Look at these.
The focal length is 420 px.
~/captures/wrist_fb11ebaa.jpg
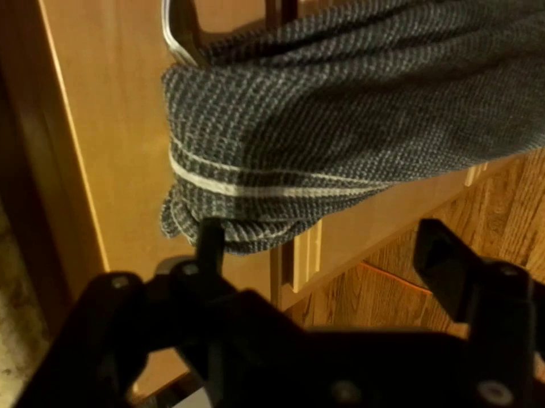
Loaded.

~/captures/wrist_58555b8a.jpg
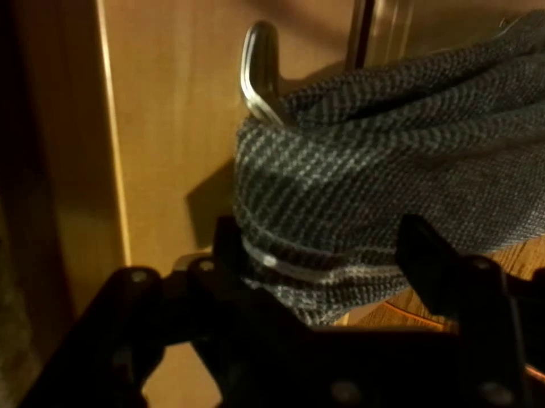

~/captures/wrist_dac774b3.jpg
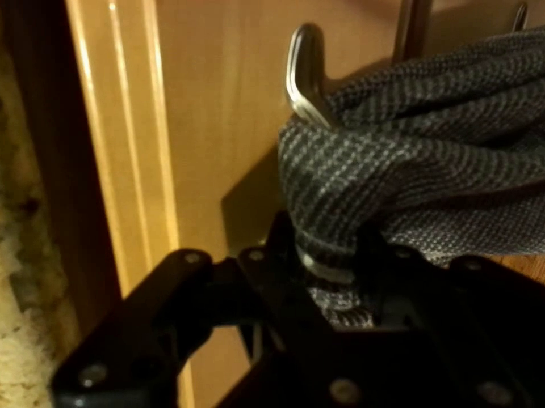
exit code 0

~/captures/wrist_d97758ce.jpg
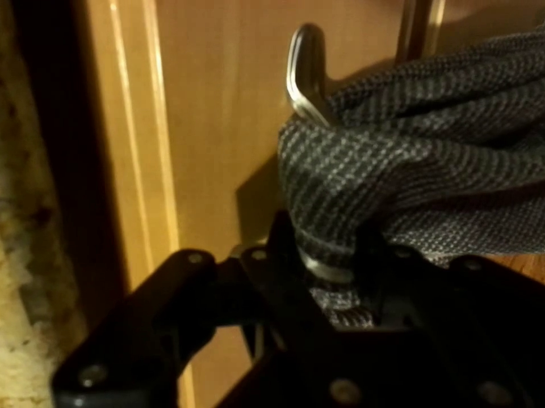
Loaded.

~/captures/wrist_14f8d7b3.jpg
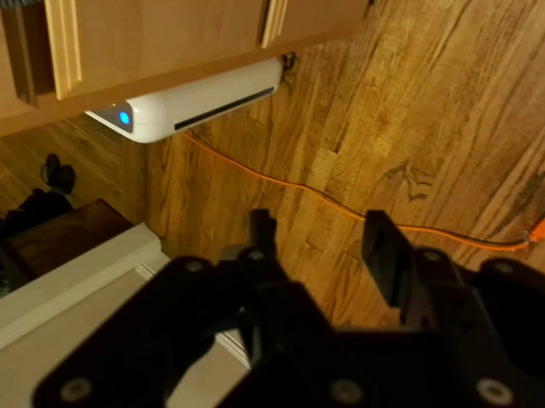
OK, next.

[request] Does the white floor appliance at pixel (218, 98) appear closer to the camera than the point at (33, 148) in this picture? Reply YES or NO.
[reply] YES
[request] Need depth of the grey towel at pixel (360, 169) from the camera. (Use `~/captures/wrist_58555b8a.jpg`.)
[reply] 13.9 cm
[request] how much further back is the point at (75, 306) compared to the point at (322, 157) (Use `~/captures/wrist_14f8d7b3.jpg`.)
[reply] 40.8 cm
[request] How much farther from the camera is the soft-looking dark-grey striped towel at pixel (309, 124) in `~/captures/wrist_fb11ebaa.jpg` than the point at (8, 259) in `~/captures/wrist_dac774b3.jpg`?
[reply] 7.6 cm
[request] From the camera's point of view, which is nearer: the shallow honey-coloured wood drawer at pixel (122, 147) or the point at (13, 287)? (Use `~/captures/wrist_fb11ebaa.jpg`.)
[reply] The point at (13, 287)
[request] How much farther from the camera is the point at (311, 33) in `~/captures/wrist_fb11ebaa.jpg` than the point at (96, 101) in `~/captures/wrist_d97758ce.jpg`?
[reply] 6.8 cm
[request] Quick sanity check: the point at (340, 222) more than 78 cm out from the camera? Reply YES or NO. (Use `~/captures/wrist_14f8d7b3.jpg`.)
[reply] YES
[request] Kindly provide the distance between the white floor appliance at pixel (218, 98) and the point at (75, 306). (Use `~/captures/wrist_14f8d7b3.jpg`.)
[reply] 108.7 cm
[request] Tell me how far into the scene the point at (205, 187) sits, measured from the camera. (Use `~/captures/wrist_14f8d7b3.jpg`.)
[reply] 144.0 cm
